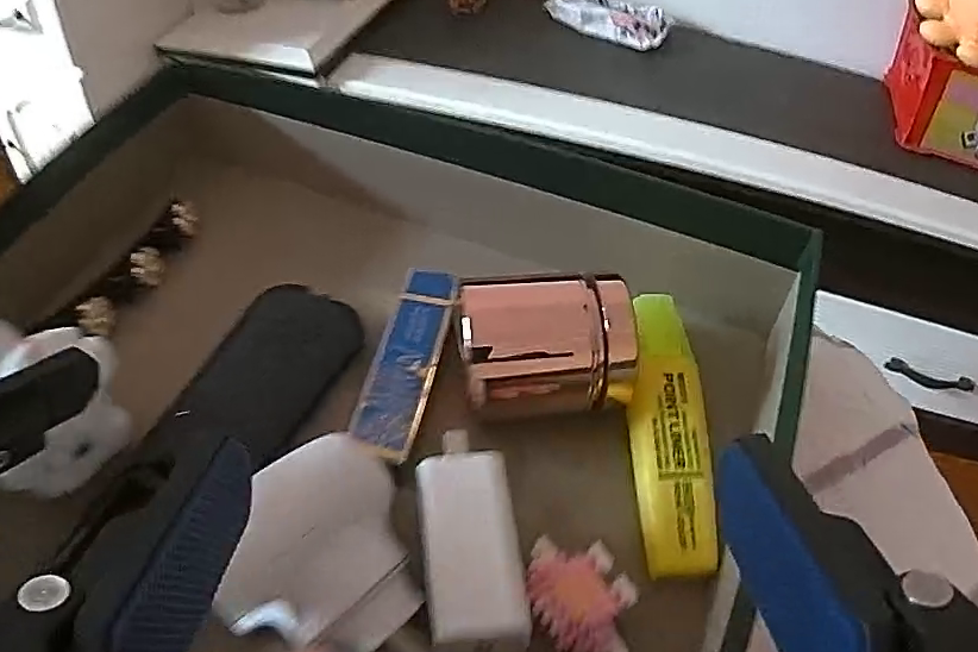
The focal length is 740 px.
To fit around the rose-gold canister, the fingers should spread 54 mm.
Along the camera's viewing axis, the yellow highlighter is 231 mm out.
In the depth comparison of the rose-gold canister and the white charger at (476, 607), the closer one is the white charger.
